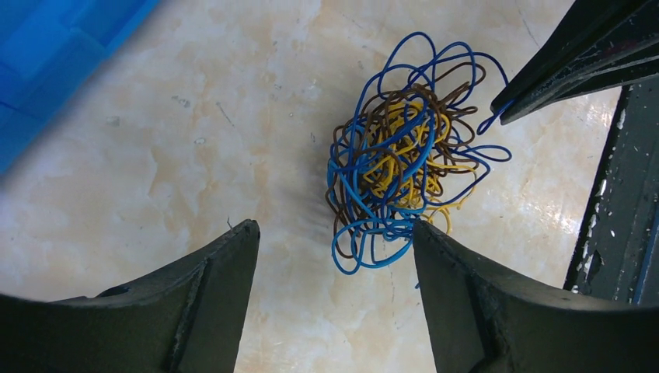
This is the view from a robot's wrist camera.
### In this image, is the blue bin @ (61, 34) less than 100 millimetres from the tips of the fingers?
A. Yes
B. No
B. No

